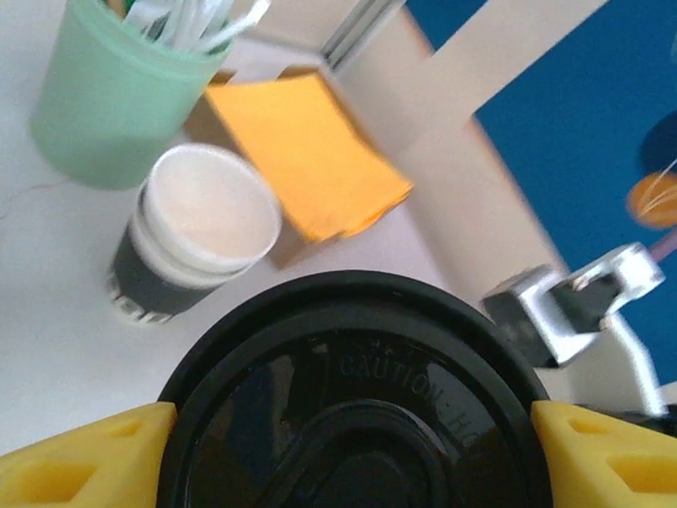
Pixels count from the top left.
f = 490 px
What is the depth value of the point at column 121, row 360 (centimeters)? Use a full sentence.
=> The distance from the camera to the point at column 121, row 360 is 35.4 centimeters.
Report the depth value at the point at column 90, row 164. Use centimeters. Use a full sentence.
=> The distance from the camera to the point at column 90, row 164 is 38.7 centimeters.
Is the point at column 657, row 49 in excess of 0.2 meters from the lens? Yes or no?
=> yes
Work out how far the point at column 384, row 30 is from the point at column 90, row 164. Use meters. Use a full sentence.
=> From the point at column 384, row 30 to the point at column 90, row 164 it is 0.539 meters.
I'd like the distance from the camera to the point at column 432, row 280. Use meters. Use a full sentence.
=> The point at column 432, row 280 has a depth from the camera of 0.651 meters.
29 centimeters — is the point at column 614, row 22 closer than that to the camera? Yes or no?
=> no
